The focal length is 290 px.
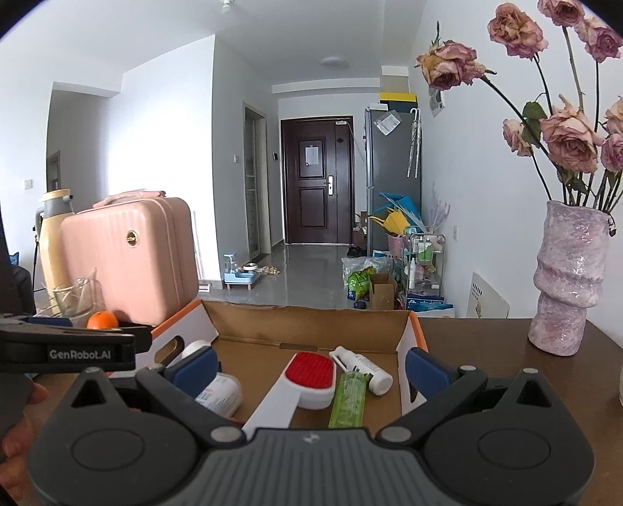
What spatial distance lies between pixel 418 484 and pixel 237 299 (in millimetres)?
2719

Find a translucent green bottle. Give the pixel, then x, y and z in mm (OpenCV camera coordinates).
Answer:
(349, 397), at (38, 119, 280)

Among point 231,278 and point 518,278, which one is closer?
point 518,278

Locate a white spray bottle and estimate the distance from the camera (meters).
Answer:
(360, 368), 0.335 meters

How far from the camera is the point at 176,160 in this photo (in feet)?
8.236

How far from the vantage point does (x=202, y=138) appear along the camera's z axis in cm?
240.3

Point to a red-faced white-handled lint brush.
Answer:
[308, 374]

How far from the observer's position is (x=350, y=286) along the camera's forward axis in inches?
99.24

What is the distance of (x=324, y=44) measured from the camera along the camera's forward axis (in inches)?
96.34

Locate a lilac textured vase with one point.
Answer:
(569,280)

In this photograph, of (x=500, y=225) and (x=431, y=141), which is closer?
(x=500, y=225)

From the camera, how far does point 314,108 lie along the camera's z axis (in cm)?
405.4

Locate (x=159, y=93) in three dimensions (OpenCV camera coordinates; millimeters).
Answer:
(-1635, -1998, 2289)

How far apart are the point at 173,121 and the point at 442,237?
2.704m

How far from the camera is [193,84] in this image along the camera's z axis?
7.283 feet

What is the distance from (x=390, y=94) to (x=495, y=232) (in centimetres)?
233.2

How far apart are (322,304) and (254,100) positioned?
283.0 cm

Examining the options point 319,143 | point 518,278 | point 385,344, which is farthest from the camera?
point 319,143

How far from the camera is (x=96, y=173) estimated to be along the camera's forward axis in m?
2.700

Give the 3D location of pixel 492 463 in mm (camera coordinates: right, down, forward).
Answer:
(36, 36, 41)

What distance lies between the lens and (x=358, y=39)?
7.515 feet
